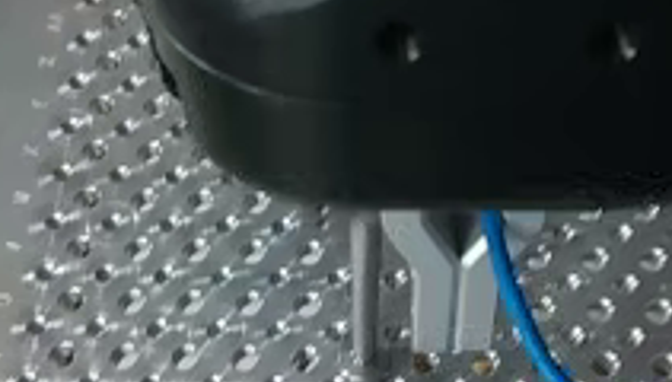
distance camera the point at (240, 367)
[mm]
Around 323 millimetres.
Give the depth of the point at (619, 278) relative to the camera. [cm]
Around 33.1 centimetres.
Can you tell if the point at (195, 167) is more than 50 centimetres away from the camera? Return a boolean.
False
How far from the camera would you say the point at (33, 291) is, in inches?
Around 13.1 inches.
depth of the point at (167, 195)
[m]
Around 0.351 metres.
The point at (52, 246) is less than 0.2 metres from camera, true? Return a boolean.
False
